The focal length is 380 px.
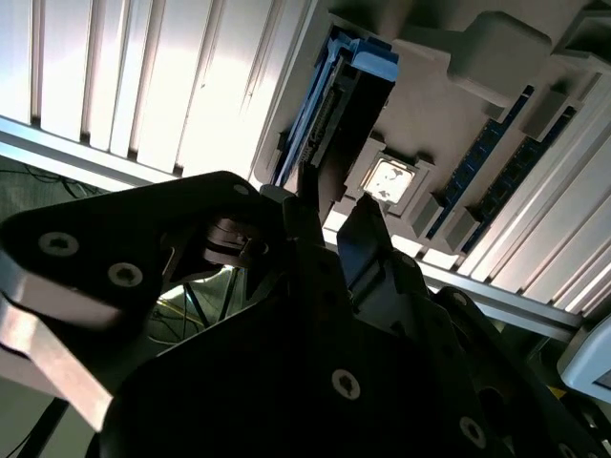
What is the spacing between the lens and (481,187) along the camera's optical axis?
12.72 inches

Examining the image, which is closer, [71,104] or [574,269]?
[71,104]

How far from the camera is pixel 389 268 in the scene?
11.7cm

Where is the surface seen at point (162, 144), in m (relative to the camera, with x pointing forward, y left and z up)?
(0.317, 0.119, 0.070)

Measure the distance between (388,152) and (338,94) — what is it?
172 mm

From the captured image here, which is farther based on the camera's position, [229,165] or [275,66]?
[229,165]

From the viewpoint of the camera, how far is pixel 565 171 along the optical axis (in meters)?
0.322

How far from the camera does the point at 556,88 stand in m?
0.281

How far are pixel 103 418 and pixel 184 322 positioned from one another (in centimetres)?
155.1

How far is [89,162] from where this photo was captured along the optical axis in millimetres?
327

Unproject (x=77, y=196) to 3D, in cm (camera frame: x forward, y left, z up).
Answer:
(126.6, 76.6, 10.5)

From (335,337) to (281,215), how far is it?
5.1 centimetres

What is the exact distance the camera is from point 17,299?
2.57 inches

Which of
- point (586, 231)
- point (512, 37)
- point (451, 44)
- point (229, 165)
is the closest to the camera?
point (512, 37)

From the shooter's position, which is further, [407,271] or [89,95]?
[89,95]

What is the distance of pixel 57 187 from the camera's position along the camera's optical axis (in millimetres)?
1252

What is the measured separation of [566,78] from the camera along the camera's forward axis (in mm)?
279

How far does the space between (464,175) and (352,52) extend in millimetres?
194

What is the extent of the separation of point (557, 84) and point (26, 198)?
1509mm

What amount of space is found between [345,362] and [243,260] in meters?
0.057

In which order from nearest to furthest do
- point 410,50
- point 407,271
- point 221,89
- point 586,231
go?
1. point 407,271
2. point 410,50
3. point 221,89
4. point 586,231

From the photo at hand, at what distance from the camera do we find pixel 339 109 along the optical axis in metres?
0.148

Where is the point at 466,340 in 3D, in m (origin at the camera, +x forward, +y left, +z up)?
(0.107, -0.046, -0.032)
